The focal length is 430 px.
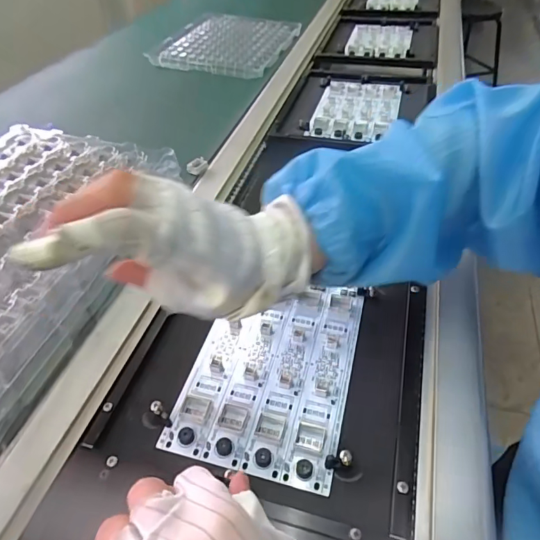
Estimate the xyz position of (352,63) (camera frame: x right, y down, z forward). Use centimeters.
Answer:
(16.9, -42.5, 87.8)

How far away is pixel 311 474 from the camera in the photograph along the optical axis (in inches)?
11.88

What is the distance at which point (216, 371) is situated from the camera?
14.35 inches

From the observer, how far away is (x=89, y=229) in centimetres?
21.5

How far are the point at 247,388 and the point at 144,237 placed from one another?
0.178m

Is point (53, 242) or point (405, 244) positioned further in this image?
point (405, 244)

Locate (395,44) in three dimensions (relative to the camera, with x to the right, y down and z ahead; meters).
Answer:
(0.275, -0.496, 0.937)

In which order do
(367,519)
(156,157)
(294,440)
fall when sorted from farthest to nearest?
(156,157)
(294,440)
(367,519)

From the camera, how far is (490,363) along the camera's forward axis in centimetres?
121.5

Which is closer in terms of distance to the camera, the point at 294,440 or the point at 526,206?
the point at 526,206

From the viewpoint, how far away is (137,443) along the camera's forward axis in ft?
1.053

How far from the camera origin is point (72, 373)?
36.2 cm

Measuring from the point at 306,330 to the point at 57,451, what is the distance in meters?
0.217

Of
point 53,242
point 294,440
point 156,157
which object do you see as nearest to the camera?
point 53,242

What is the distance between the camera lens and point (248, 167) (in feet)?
1.967

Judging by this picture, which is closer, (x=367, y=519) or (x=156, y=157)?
(x=367, y=519)

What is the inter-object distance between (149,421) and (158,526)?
5.10 inches

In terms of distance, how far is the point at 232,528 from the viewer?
20.3cm

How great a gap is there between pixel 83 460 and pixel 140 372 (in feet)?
0.243

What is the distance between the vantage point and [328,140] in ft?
2.069

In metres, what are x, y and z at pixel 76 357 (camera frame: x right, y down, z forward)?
(-0.167, 0.076, 0.372)

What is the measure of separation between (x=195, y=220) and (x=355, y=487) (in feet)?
0.685

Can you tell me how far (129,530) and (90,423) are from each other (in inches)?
5.22
